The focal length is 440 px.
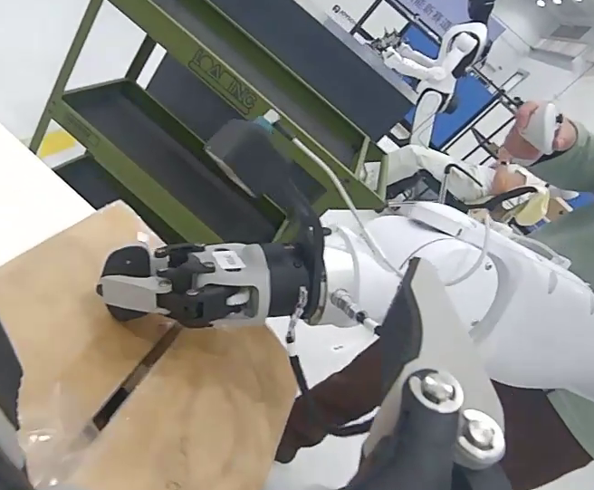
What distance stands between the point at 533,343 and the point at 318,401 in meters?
0.824

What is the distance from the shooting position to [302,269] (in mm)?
325

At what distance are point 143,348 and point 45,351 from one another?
7.4 centimetres

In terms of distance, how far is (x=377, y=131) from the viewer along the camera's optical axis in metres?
1.340

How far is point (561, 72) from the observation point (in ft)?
21.608

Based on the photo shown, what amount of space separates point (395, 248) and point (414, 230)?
0.081ft

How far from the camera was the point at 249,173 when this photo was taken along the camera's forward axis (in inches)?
10.17

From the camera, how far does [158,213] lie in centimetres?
103.0

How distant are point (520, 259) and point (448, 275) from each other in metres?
0.064

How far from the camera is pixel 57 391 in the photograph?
0.247 metres

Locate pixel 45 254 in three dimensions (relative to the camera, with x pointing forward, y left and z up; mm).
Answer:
(302, 192, -7)

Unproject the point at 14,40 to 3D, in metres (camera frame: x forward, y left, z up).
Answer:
(1.796, 1.328, 0.991)

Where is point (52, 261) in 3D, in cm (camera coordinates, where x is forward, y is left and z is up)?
(30.3, 18.6, -1.3)

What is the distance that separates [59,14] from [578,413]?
2.814m

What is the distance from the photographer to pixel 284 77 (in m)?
1.142

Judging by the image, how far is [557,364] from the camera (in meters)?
0.408

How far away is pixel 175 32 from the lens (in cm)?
82.6

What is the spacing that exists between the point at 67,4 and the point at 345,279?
2.933m
